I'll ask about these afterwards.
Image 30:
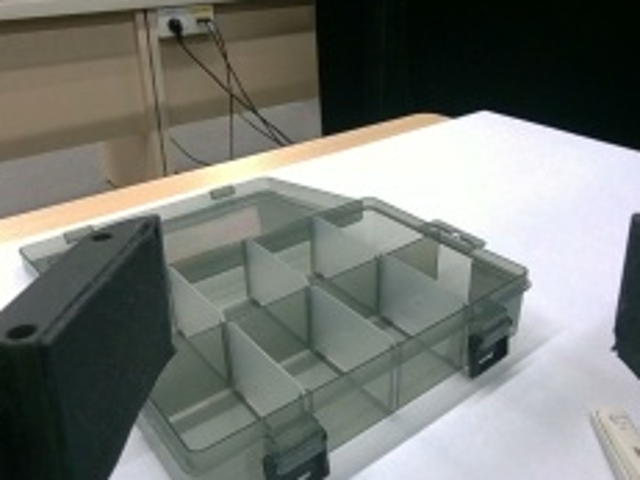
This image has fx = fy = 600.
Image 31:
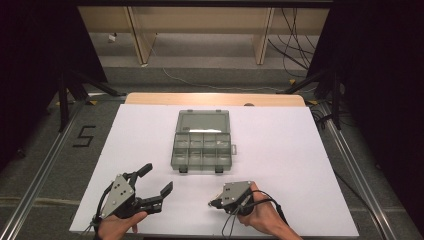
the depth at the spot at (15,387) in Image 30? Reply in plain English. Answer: The z-distance from the camera to the spot at (15,387) in Image 30 is 0.055m.
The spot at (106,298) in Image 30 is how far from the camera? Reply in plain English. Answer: The spot at (106,298) in Image 30 lies at roughly 0.065m from the camera.
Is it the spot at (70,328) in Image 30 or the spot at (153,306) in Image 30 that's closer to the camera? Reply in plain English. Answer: Of the two, the spot at (70,328) in Image 30 and the spot at (153,306) in Image 30, the one nearest the camera is the spot at (70,328) in Image 30.
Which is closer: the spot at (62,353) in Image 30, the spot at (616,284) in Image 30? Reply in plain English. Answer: Between the spot at (616,284) in Image 30 and the spot at (62,353) in Image 30, the nearer to the camera turns out to be the spot at (62,353) in Image 30.
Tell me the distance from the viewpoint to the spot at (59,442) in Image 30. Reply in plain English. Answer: The depth of the spot at (59,442) in Image 30 is 0.058m.
